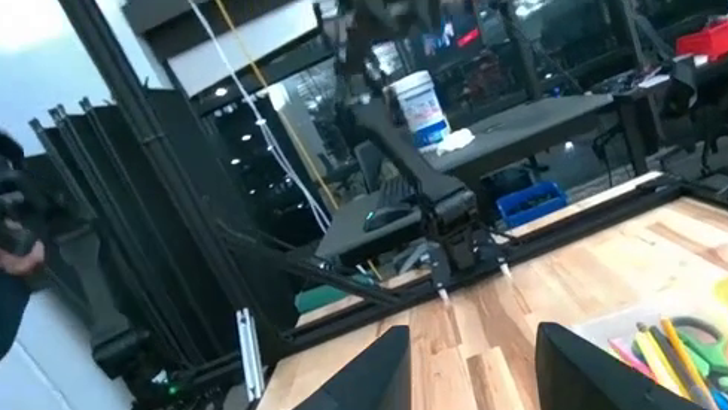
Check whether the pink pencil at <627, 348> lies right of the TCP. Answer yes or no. Yes.
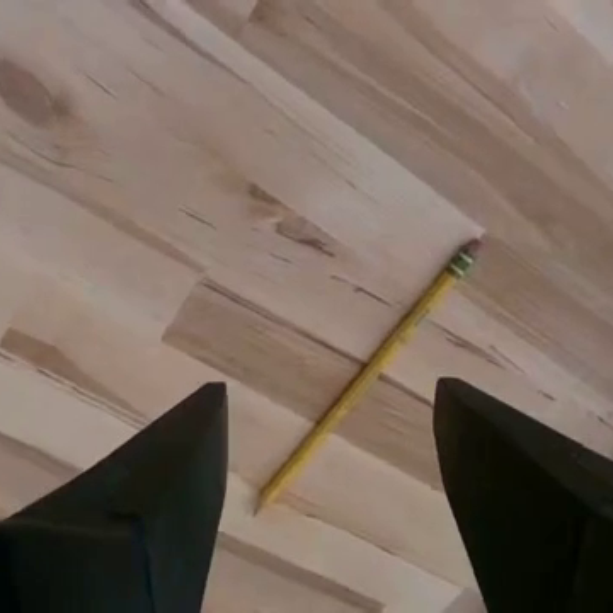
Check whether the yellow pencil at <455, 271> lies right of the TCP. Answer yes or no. Yes.
